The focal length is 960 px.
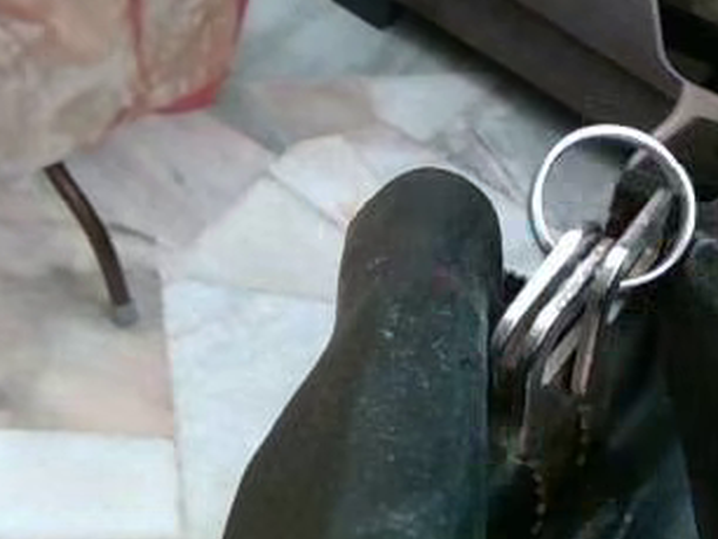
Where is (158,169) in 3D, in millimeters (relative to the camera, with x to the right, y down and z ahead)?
(-257, -132, 1297)

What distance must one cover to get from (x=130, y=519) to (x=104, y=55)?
44.7 centimetres

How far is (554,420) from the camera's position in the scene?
9.6 cm

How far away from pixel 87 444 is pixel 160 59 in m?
0.40

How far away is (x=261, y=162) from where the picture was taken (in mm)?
1345

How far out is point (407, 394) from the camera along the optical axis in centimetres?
6.5

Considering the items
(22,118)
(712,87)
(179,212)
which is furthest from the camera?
(179,212)

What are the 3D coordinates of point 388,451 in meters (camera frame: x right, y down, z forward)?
(0.002, 0.012, 0.062)

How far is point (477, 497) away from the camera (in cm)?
6.2

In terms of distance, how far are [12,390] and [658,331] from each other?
1.03 metres

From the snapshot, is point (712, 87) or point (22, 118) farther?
point (22, 118)

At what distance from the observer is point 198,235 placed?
1233 mm

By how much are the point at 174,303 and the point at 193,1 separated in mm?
355

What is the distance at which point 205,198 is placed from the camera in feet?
4.20

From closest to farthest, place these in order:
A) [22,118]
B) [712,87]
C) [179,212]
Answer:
[712,87] → [22,118] → [179,212]

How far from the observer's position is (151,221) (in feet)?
4.05

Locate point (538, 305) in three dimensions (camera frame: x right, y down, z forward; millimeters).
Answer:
(18, 4, 91)

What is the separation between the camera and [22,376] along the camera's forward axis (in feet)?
3.49

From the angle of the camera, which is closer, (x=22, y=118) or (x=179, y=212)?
(x=22, y=118)

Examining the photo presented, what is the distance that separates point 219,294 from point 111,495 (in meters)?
0.27

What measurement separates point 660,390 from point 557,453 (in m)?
0.01

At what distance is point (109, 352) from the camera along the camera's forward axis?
3.599 ft
